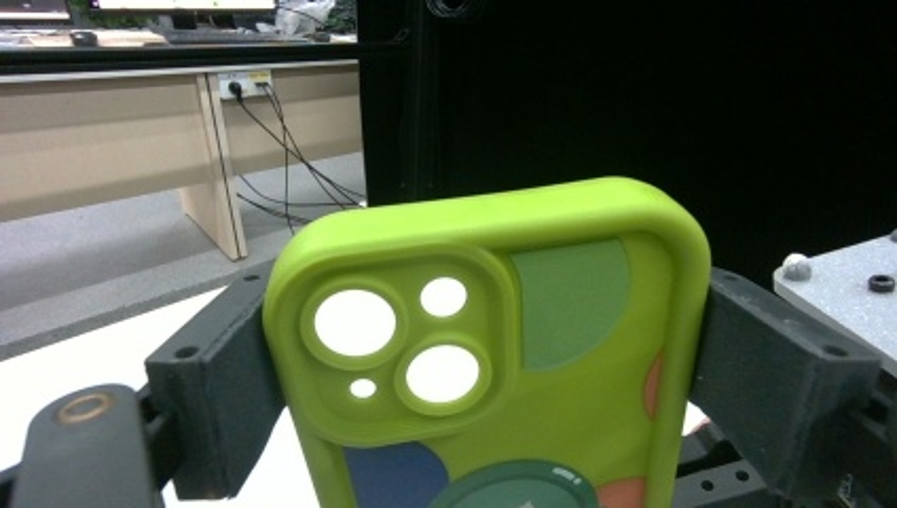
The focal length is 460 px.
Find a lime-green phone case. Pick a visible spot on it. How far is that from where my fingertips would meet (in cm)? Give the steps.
Where the fingertips would meet: at (486, 285), depth ~ 11.4 cm
Lime-green phone case: at (483, 318), depth ~ 8.1 cm
Ahead = object depth - fingertip depth = 8.1 - 11.4 = -3.3 cm
Right of the fingertips ~ -0.3 cm
Down from the fingertips ~ 0.4 cm
Straight-line distance = sqrt(ahead**2 + right**2 + down**2) = sqrt((-3.3)**2 + (-0.3)**2 + 0.4**2) = 3.3 cm
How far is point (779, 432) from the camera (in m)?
0.070
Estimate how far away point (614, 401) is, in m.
0.091
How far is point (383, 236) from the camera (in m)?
0.075
